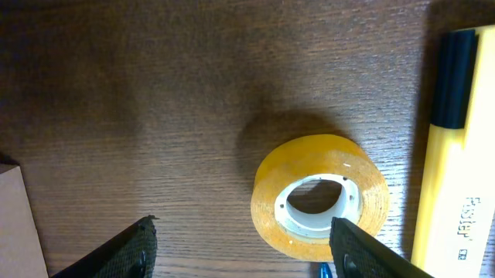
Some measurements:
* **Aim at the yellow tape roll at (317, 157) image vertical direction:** up
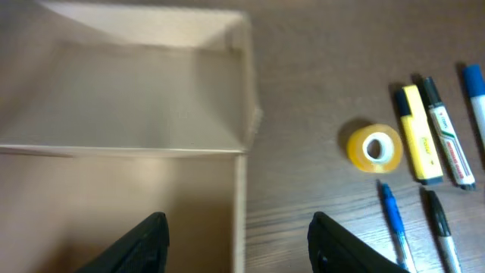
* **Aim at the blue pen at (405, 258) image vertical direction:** down
